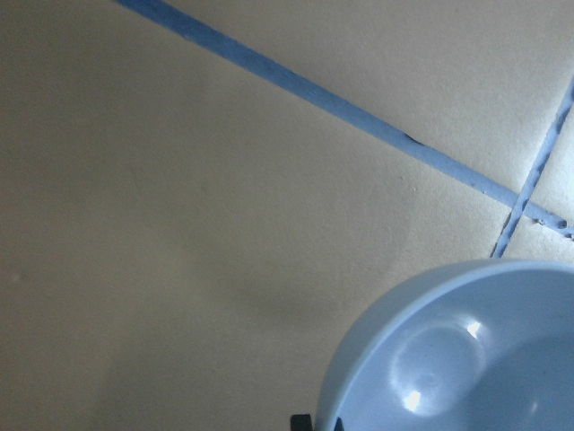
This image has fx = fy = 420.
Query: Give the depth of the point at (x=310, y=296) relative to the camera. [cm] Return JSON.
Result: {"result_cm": 24.5}
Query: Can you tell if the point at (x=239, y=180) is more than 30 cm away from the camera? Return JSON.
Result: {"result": false}
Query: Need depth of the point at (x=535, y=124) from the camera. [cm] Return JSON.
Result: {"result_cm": 27.8}
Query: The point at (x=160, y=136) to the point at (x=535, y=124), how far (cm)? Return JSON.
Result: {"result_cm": 24.1}
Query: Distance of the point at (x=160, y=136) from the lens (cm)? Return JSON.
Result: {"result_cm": 19.7}
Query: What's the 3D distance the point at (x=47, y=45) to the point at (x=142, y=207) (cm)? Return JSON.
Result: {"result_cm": 7.9}
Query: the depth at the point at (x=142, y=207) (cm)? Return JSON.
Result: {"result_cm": 20.1}
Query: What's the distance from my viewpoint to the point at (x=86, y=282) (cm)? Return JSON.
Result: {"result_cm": 20.0}
